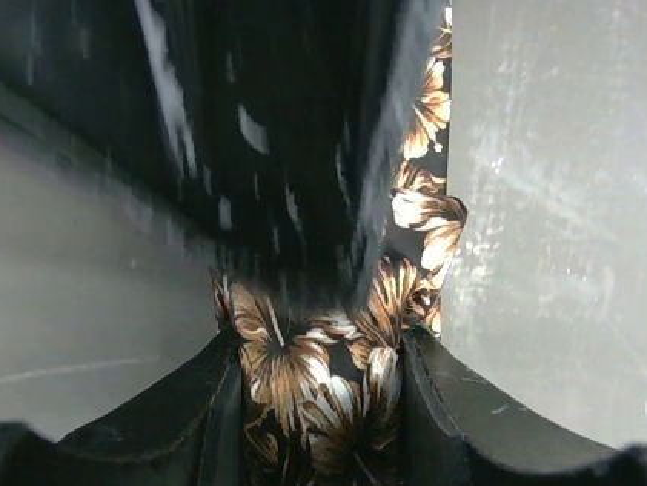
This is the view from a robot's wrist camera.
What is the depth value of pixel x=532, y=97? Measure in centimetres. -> 14.8 cm
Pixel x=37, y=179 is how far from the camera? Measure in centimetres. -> 14.8 cm
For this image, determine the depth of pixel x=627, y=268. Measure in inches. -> 6.1 in
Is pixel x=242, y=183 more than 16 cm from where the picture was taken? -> nope
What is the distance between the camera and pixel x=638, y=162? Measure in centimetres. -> 15.1 cm
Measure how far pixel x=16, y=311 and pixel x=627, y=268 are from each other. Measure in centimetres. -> 15.7 cm
